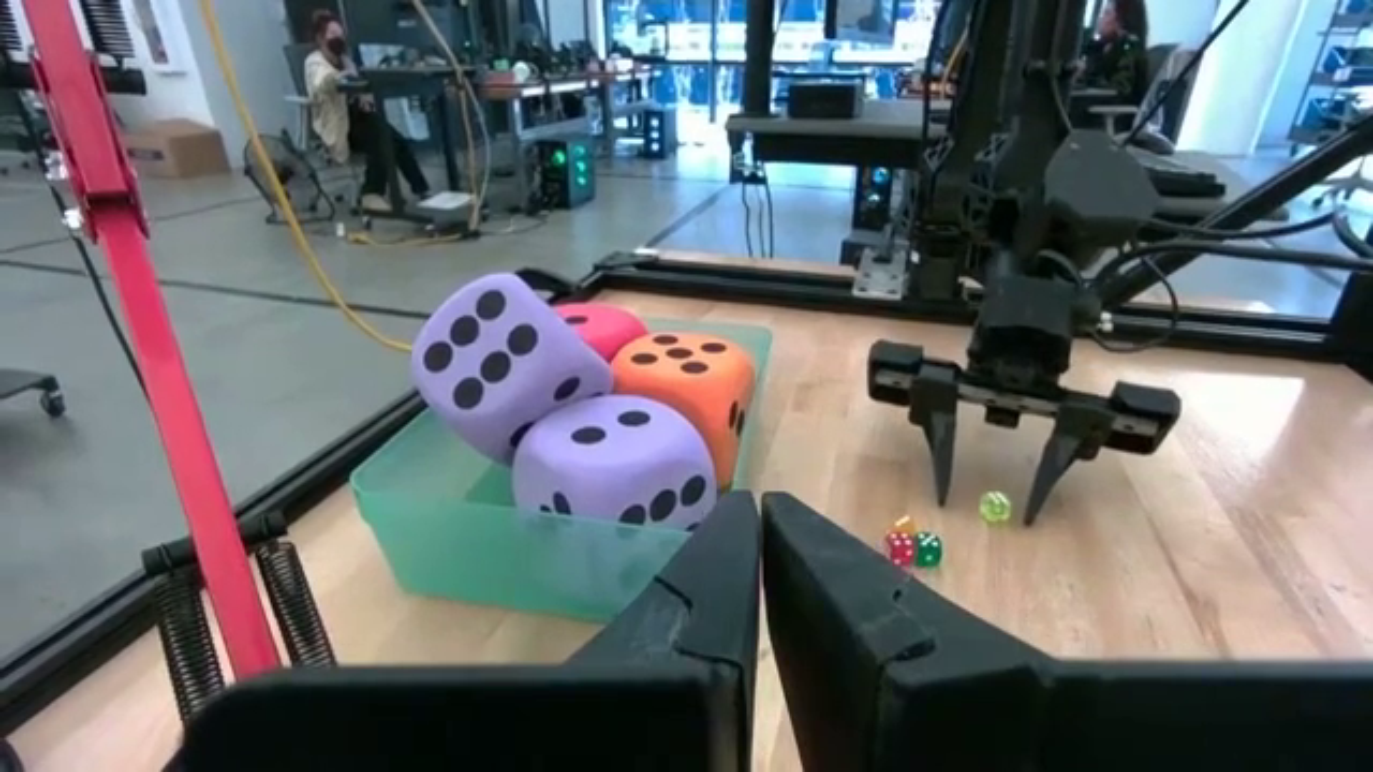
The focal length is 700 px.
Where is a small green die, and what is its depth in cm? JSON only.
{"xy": [927, 543], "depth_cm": 38.7}
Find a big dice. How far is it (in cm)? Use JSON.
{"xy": [683, 367], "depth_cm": 41.7}
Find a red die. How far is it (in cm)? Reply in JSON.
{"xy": [608, 324], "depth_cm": 47.1}
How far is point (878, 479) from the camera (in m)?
0.46
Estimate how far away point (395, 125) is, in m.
4.21
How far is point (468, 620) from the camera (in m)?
0.35
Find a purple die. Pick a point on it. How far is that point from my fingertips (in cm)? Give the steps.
Where the fingertips would meet: at (756, 514), depth ≈ 11.0 cm
Purple die: at (503, 363), depth ≈ 34.9 cm
Ahead = object depth - fingertip depth = 34.9 - 11.0 = 23.9 cm
Right of the fingertips ≈ -10.5 cm
Down from the fingertips ≈ -3.4 cm
Total distance = √(ahead² + right² + down²) = √(23.9² + (-10.5)² + (-3.4)²) = 26.3 cm
